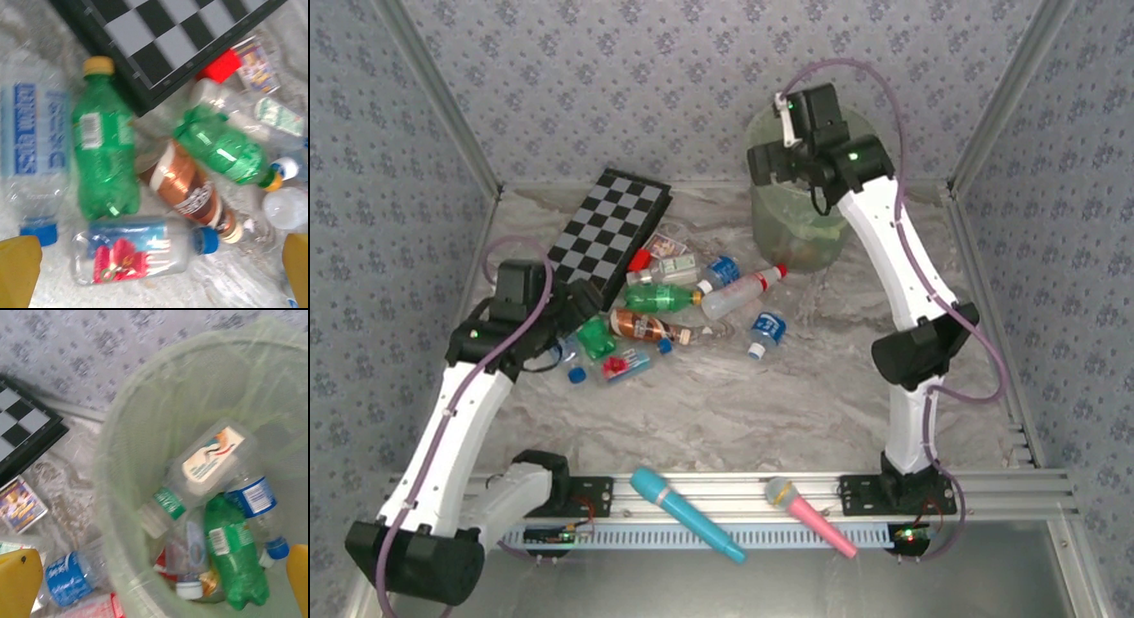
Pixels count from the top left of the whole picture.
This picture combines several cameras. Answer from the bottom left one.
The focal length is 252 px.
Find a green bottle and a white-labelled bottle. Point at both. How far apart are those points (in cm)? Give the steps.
Green bottle: pixel (235, 560), depth ≈ 30.4 cm
White-labelled bottle: pixel (213, 461), depth ≈ 28.1 cm
Gap across the image ≈ 12.5 cm
Depth gap = 30.4 − 28.1 = 2.3 cm
Total distance = √(gap across the image² + depth gap²) = √(12.5² + 2.3²) = 12.7 cm
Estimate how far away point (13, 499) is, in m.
0.418
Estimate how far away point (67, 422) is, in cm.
51.3
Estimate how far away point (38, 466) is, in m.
0.466
